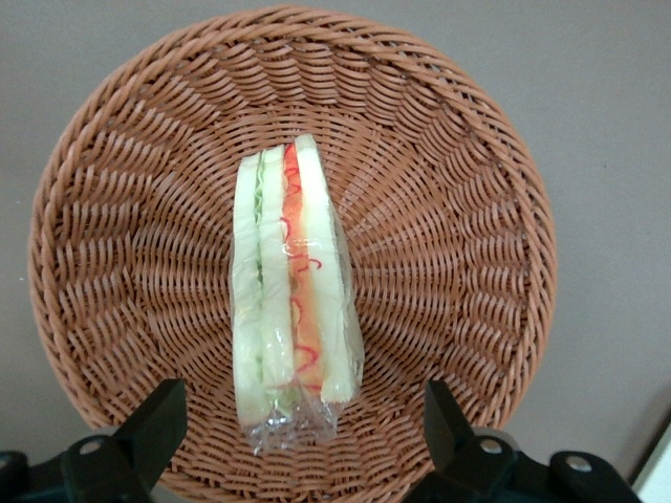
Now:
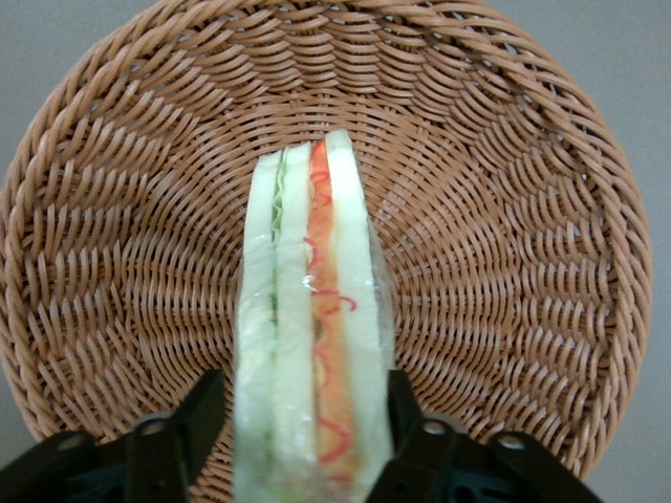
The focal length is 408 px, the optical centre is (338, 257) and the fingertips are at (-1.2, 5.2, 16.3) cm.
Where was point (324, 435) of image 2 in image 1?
[299, 355]
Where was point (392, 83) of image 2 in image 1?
[348, 95]
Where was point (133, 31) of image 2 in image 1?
[141, 63]
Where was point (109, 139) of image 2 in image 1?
[121, 148]
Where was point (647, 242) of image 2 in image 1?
[549, 215]
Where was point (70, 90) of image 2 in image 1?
[92, 109]
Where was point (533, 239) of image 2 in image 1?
[470, 219]
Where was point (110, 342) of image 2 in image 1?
[124, 316]
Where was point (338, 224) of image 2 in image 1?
[306, 206]
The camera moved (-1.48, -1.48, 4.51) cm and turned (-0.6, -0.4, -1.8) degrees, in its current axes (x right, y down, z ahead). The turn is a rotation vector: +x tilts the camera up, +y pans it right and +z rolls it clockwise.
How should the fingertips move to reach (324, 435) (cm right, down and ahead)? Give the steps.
Match in image 1: (299, 355)
Lens distortion: small
Corrected for the turn = (299, 355) rotated by (0.6, 0.4, 1.8) degrees = (299, 349)
Parallax in y = 349 - 435 = -86 px
Pixels from centre = 349 - 257 = 92 px
Depth = (focal length * move down - pixels from centre * move ahead) / parallax = (408 * (-1.48) - 92 * 4.51) / (-86) = (-603.84 - 414.92) / (-86) = -1018.76 / (-86) = 11.8 cm
Right of the camera = (x - centre x) * depth / focal length = (324 - 338) * 11.8 / 408 = -0.4 cm
Down from the camera = (y - centre y) * depth / focal length = (435 - 257) * 11.8 / 408 = 5.1 cm
From the fingertips = (right, down, depth) - fingertips = (-0.4, 5.1, 11.8) - (-1.2, 5.2, 16.3) = (0.8, -0.1, -4.5) cm
Between the fingers? maybe
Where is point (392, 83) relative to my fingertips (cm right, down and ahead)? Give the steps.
Match in image 1: (348, 95)
Lens distortion: small
Corrected for the turn = (348, 95) rotated by (0.6, 0.4, 1.8) degrees = (356, 90)
Parallax in x = 356 - 392 = -36 px
Pixels from centre = 356 - 338 = 18 px
Depth = (focal length * move right - pixels from centre * move ahead) / parallax = (408 * (-1.48) - 18 * 4.51) / (-36) = (-603.84 - 81.18) / (-36) = -685.02 / (-36) = 19.0 cm
Right of the camera = (x - centre x) * depth / focal length = (392 - 338) * 19.0 / 408 = 2.5 cm
Down from the camera = (y - centre y) * depth / focal length = (83 - 257) * 19.0 / 408 = -8.1 cm
From the fingertips = (right, down, depth) - fingertips = (2.5, -8.1, 19.0) - (-1.2, 5.2, 16.3) = (3.7, -13.3, 2.7) cm
Between the fingers? no
